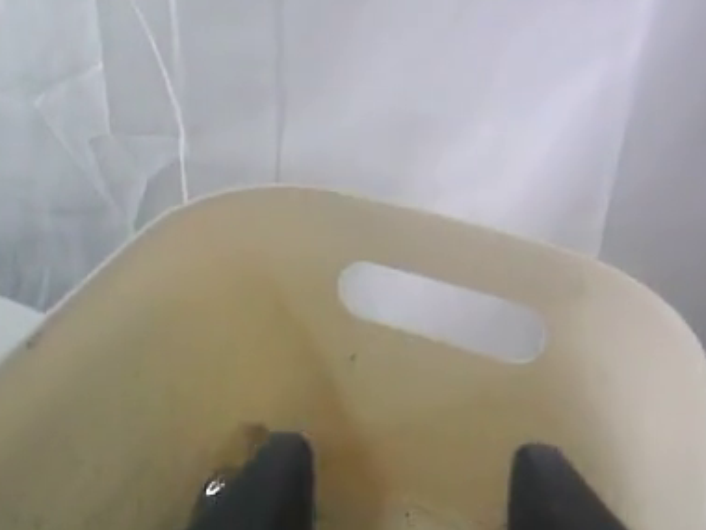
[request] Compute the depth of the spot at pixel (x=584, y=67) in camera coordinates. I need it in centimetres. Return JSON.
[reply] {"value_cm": 34.1}
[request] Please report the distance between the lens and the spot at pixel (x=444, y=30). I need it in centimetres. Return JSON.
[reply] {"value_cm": 36.0}
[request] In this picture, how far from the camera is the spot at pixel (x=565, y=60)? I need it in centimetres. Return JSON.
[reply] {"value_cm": 34.3}
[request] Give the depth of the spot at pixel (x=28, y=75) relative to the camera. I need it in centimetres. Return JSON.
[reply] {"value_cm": 48.6}
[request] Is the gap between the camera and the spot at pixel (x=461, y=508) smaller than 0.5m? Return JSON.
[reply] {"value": true}
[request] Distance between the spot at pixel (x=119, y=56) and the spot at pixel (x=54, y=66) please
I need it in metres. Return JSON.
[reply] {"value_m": 0.043}
